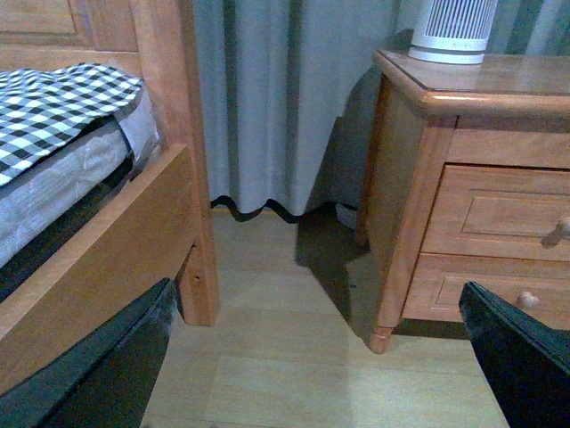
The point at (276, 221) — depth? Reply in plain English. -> About 1081mm.
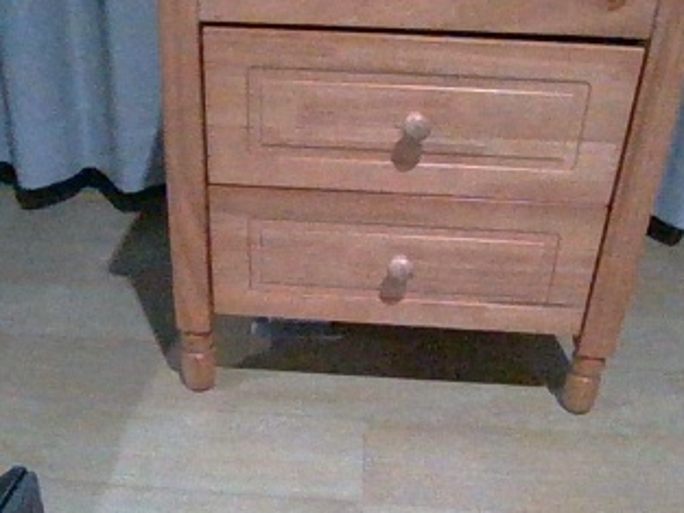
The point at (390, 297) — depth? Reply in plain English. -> About 853mm.
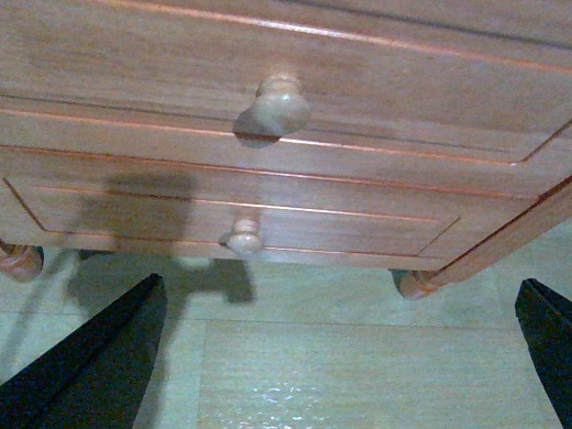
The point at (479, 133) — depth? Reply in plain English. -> About 195mm.
